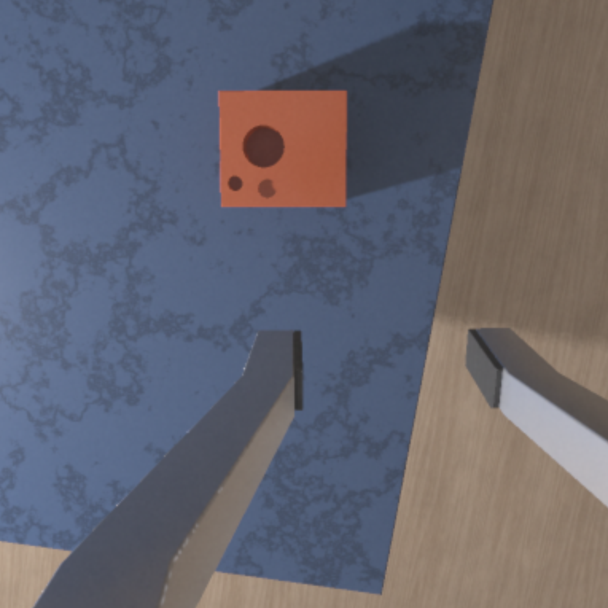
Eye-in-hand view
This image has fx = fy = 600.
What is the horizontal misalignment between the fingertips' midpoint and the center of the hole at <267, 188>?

2 in

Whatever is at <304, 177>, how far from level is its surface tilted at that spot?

0°

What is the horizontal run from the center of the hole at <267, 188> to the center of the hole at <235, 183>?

1 in

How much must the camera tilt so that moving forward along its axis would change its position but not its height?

77°

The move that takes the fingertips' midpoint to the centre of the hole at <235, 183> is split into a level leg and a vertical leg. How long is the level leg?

3 in

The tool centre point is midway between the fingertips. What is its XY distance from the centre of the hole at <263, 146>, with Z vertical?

3 in

